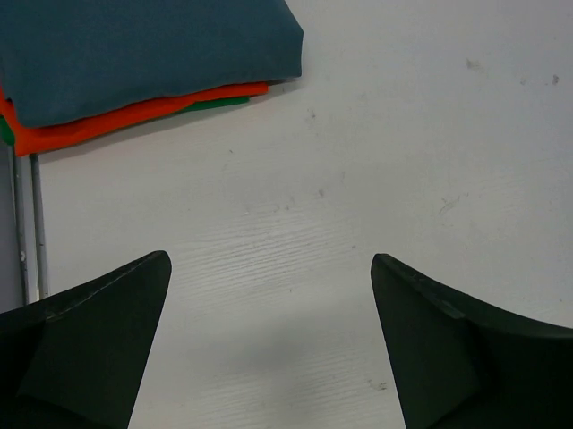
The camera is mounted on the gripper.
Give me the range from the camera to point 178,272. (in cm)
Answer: roughly 33.5 cm
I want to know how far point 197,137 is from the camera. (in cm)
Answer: roughly 36.3 cm
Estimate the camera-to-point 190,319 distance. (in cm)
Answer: roughly 32.6 cm
